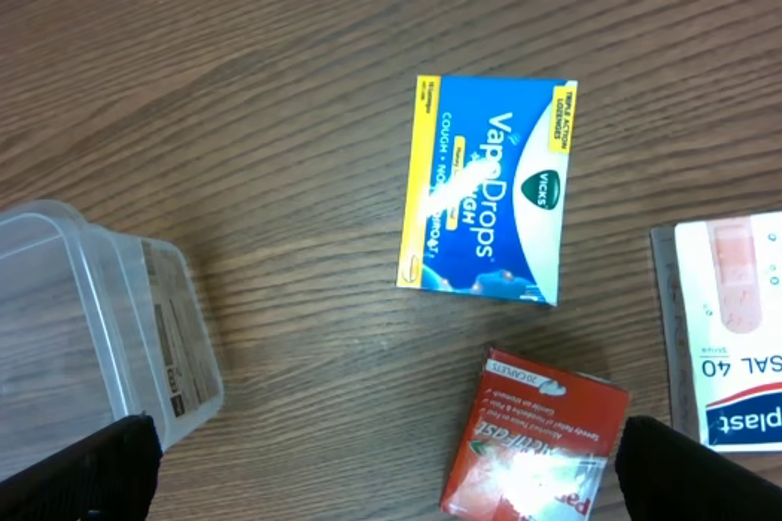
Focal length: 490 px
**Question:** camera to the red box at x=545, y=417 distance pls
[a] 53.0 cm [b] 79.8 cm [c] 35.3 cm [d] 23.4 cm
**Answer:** [d]

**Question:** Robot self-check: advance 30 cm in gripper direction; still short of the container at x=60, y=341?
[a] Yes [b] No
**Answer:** [b]

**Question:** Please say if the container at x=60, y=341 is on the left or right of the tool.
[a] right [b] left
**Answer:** [b]

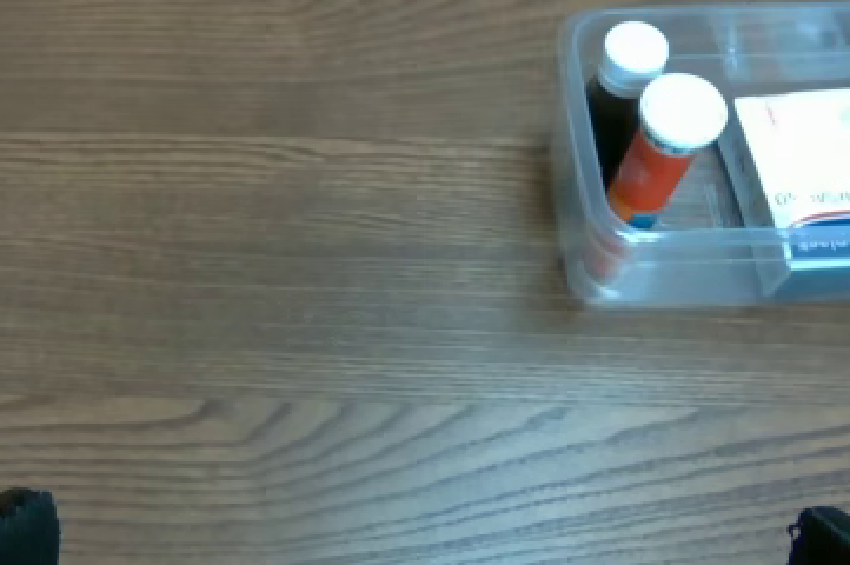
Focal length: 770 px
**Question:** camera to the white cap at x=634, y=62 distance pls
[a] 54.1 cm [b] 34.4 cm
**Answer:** [b]

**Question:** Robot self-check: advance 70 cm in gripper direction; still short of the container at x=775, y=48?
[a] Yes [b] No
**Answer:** [b]

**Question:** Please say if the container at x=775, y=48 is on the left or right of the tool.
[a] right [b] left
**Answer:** [a]

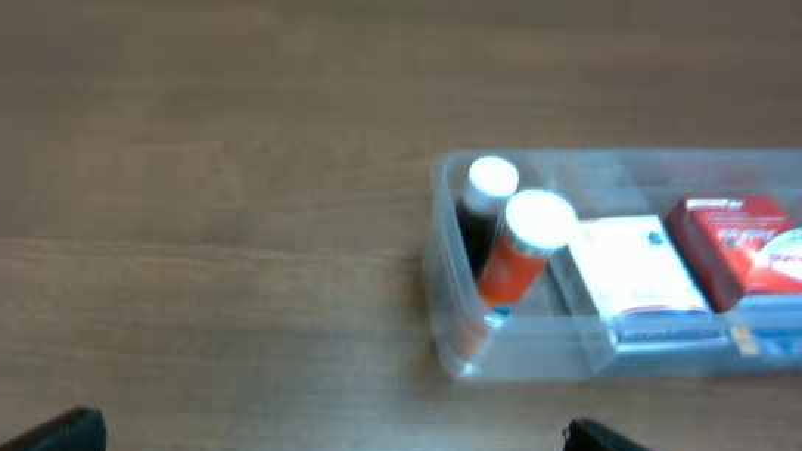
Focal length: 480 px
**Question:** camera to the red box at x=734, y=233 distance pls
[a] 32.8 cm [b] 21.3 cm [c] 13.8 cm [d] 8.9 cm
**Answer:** [a]

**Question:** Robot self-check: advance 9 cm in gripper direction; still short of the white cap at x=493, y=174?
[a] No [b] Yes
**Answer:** [b]

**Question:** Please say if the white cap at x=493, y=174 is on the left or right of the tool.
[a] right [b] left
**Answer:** [a]

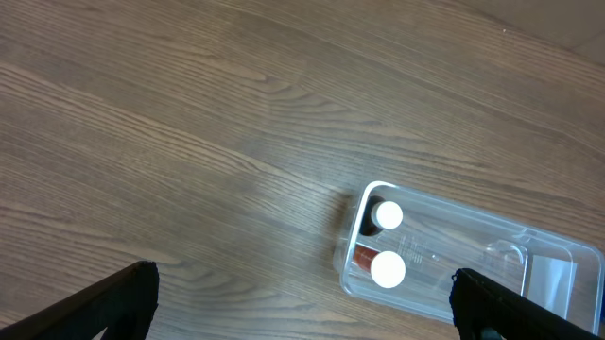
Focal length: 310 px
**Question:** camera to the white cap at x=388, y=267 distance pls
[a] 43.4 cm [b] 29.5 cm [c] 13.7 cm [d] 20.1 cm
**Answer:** [b]

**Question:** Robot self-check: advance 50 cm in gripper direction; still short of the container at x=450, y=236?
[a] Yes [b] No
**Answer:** [b]

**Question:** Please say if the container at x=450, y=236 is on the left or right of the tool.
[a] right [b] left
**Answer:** [a]

